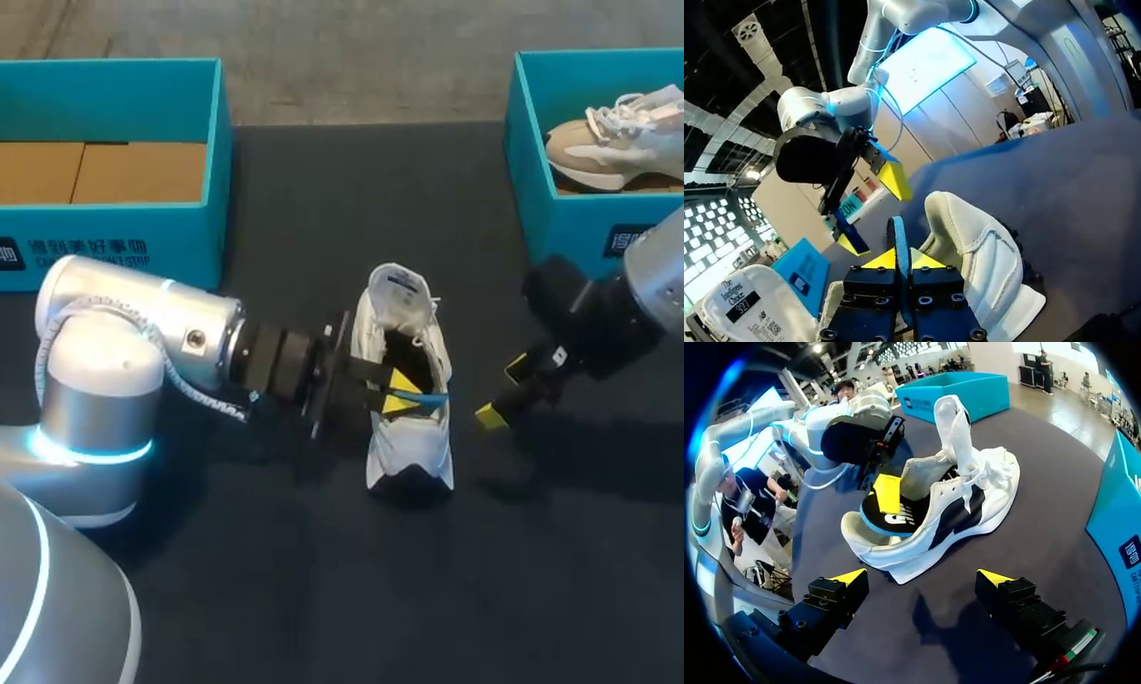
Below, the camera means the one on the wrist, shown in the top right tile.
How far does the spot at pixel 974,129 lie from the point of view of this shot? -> 2.49 metres
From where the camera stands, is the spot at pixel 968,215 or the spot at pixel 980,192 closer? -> the spot at pixel 968,215
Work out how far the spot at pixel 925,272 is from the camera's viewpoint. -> 0.08 metres
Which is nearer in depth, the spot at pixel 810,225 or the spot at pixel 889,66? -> the spot at pixel 889,66
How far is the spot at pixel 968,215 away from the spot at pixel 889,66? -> 2.04 metres
